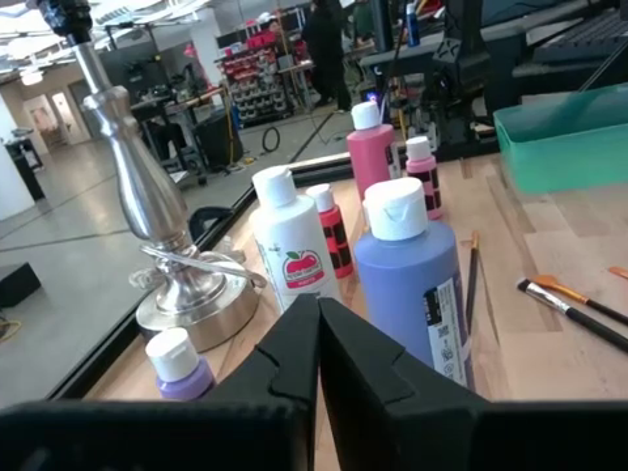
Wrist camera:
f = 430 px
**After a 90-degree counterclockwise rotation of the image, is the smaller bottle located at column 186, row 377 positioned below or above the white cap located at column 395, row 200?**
Below

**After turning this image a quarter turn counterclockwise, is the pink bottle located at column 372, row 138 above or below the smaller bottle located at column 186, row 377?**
Above

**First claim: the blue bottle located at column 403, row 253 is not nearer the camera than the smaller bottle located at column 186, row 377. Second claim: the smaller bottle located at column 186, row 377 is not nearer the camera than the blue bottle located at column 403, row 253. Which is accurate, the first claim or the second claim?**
The second claim

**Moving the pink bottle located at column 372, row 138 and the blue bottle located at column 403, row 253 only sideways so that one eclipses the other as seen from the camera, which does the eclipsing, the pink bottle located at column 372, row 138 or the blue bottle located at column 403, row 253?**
The blue bottle

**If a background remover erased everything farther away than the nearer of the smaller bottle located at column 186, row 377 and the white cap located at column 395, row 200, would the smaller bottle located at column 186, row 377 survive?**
No

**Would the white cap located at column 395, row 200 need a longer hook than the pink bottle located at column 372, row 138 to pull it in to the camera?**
No

